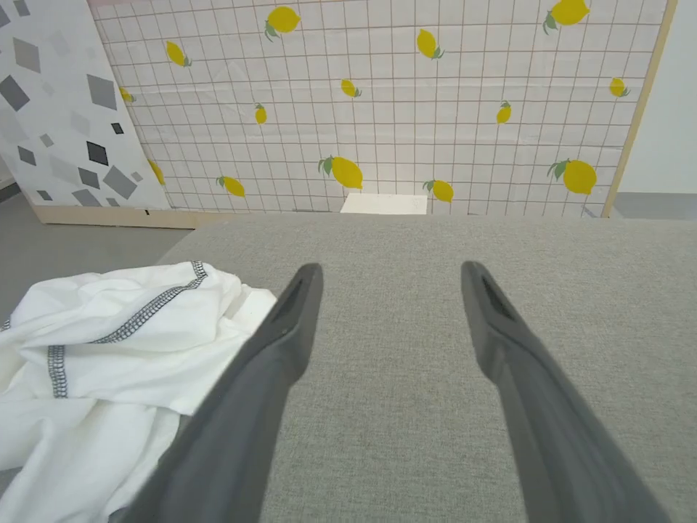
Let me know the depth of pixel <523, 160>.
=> It's roughly 0.85 m from the lens.
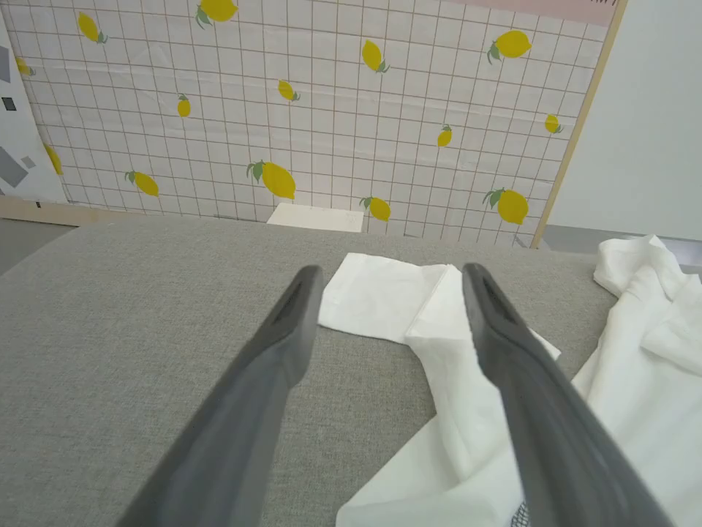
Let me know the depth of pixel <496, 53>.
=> It's roughly 0.71 m from the lens.
